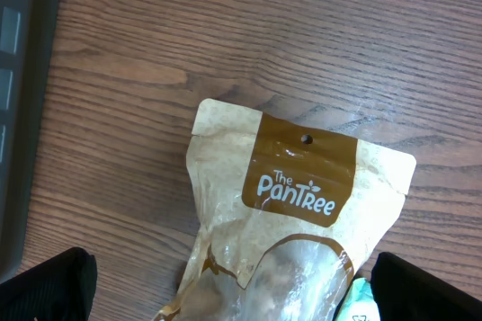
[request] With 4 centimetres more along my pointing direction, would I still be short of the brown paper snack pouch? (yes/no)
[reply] Yes.
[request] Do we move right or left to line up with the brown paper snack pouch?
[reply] Right.
